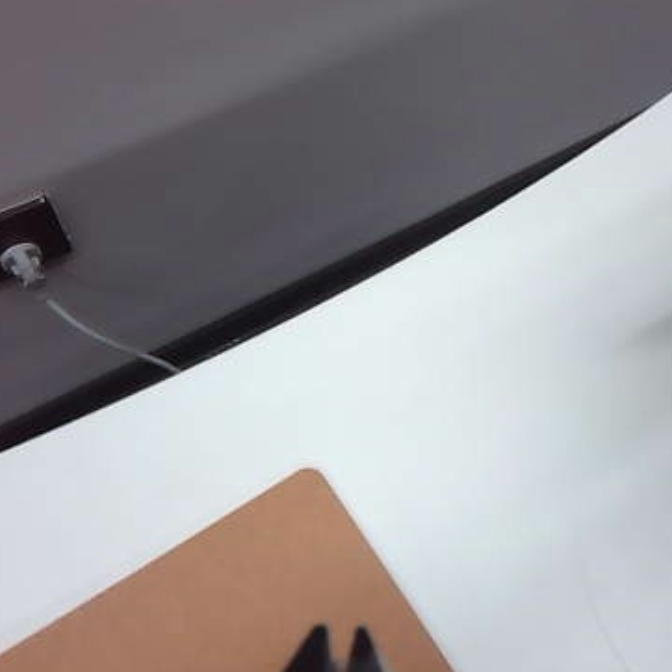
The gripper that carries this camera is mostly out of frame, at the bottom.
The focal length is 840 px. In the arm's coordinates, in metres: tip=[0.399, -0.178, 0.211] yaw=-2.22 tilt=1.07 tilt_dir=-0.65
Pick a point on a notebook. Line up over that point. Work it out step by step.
Notebook: at (125, 654)
Where the gripper would land: below the image
Offset right in the image ≈ -0.097 m
Offset up in the image ≈ 0.045 m
Image right, in the arm's axes = (cos(yaw), sin(yaw)) = (cos(-2.22), sin(-2.22)) = (-0.605, -0.797)
Image up, in the arm's axes = (-sin(yaw), cos(yaw)) = (0.797, -0.605)
Move = offset right × image right + offset up × image up = -0.097 × (-0.605, -0.797) + 0.045 × (0.797, -0.605) = (0.095, 0.050) m
New position = tip + move = (0.399, -0.178) + (0.095, 0.050) = (0.494, -0.128) m
Distance to move = √(0.095² + 0.050²) = 0.107 m
Lined up before moving (within 0.02 m)? 0.107 ≥ 0.02, so no
